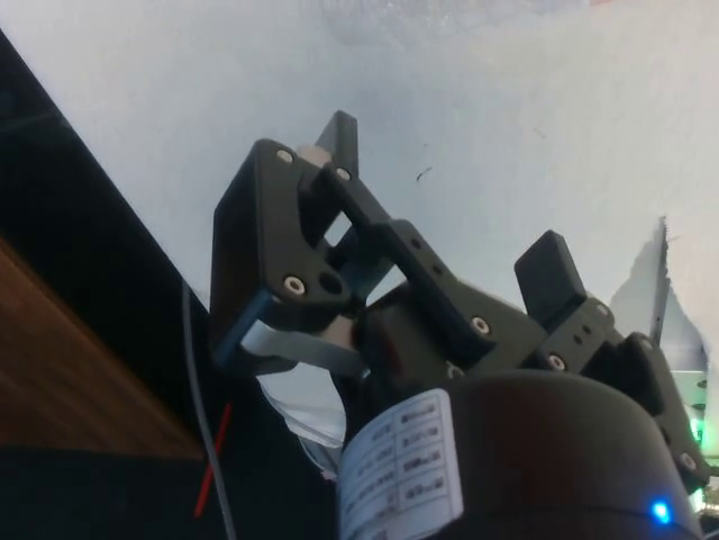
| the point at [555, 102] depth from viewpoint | 38.4 centimetres |
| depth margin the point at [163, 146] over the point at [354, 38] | 9.1 centimetres |
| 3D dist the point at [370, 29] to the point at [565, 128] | 12.6 centimetres |
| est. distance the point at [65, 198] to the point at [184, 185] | 28.0 centimetres |
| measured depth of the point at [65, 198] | 70.7 centimetres |
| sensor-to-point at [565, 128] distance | 39.6 centimetres |
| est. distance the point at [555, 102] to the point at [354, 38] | 11.7 centimetres |
